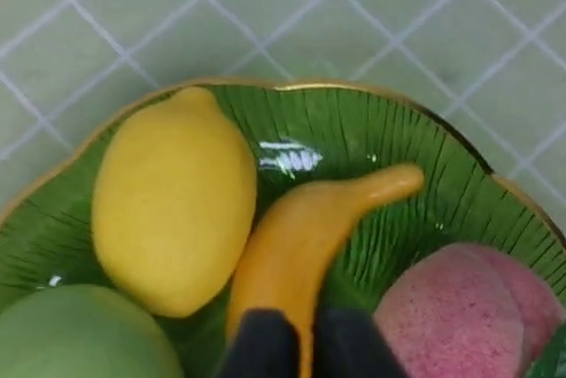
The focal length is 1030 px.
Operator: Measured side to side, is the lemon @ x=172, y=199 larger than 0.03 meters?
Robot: yes
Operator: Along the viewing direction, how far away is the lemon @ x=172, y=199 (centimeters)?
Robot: Its depth is about 36.8 centimeters.
